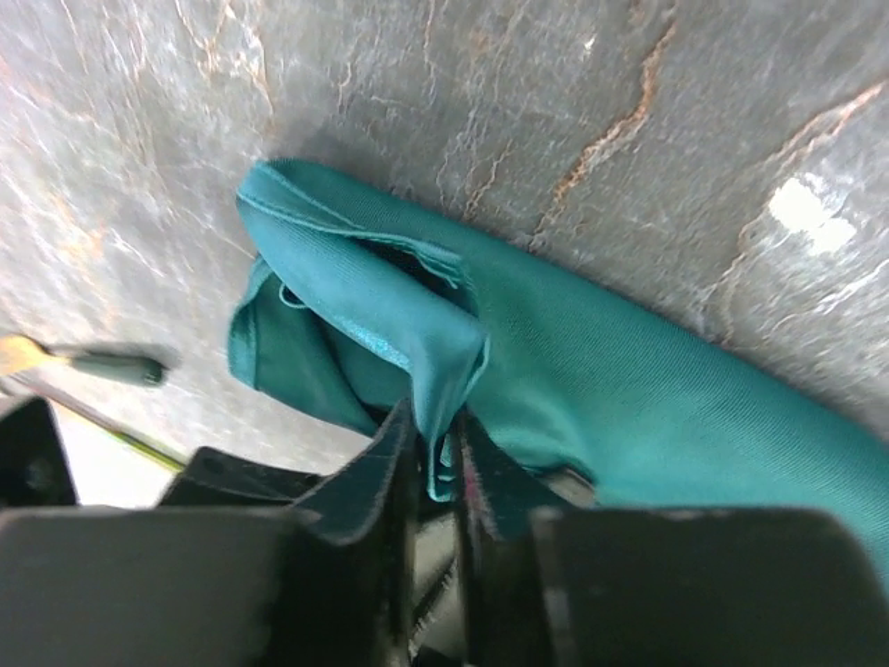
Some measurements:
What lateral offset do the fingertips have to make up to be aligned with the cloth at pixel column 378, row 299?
0.013 meters left
